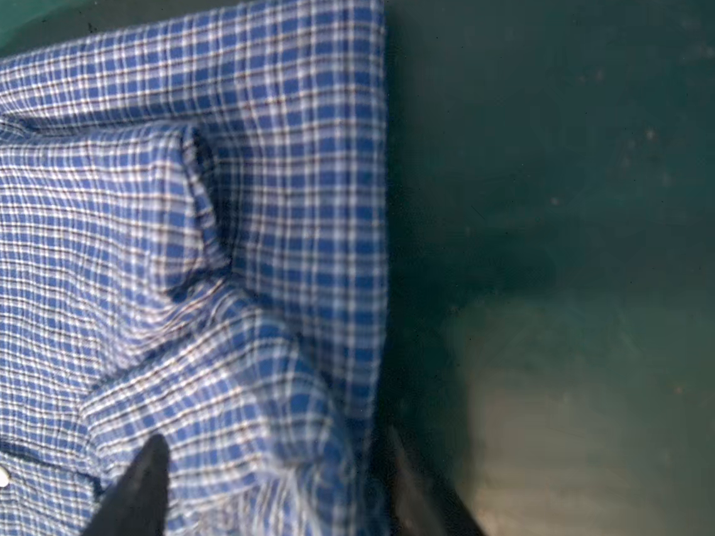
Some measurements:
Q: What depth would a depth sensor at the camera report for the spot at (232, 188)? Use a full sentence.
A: The photo places the spot at (232, 188) at a depth of 11.3 centimetres.
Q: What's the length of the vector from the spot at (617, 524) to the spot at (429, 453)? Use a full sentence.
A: Taking depth into account, the spot at (617, 524) and the spot at (429, 453) are 4.6 centimetres apart.
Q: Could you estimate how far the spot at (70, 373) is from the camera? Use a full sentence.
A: The spot at (70, 373) lies at roughly 14.0 centimetres from the camera.
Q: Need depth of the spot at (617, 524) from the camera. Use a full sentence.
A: The depth at the spot at (617, 524) is 13.2 centimetres.
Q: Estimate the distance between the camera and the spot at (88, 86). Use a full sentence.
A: The photo places the spot at (88, 86) at a depth of 11.9 centimetres.
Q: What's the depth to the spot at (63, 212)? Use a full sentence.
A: From where the picture was taken, the spot at (63, 212) is about 12.6 centimetres away.
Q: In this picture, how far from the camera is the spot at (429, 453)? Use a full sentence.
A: The camera's distance to the spot at (429, 453) comes out to 14.1 centimetres.
